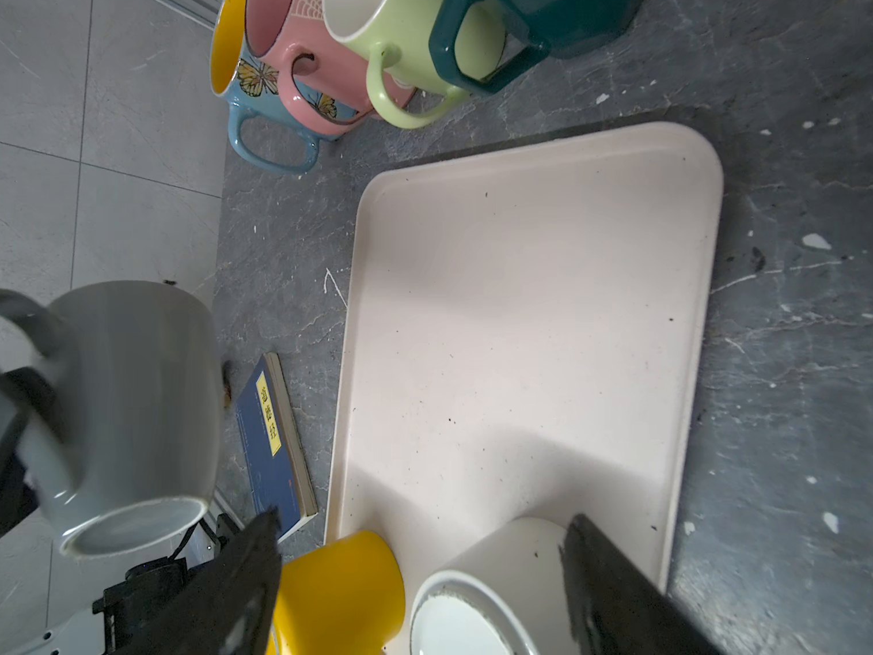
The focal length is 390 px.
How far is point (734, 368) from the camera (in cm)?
17.6
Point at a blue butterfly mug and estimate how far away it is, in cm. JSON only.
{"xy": [245, 80], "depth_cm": 31.7}
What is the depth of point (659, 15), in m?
0.204
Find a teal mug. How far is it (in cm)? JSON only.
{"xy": [570, 8], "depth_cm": 18.4}
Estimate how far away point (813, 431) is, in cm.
15.7
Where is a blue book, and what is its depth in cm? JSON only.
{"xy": [264, 411], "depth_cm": 47.0}
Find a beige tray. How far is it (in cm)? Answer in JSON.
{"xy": [532, 269], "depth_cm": 24.5}
